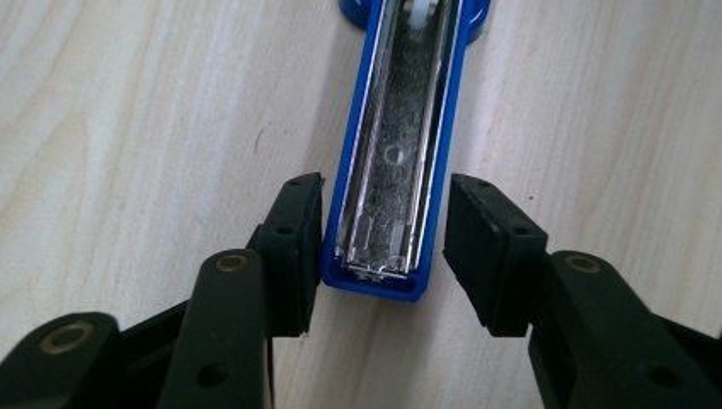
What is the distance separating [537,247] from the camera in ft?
0.24

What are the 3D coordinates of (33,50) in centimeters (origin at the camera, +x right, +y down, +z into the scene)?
(-10.8, -5.1, 12.1)

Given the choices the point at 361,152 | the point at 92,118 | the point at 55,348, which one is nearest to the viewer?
the point at 55,348

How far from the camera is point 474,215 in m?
0.08

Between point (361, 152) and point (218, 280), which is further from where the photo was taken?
point (361, 152)

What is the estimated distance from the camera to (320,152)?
0.12 m

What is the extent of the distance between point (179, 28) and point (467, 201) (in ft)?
0.36

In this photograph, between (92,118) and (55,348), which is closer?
(55,348)

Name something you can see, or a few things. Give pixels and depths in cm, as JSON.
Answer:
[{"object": "blue stapler", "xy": [387, 152], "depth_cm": 9.5}]

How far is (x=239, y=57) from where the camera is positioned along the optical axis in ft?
0.41

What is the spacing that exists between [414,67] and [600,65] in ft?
0.26

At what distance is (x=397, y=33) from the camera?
0.320 ft

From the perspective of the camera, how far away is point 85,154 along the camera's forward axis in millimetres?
119

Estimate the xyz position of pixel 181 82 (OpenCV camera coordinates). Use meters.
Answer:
(-0.060, -0.041, 0.123)

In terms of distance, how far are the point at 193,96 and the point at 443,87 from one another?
82mm

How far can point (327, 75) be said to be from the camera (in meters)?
0.12

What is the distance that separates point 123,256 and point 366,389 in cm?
8.8

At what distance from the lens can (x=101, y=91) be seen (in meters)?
0.12
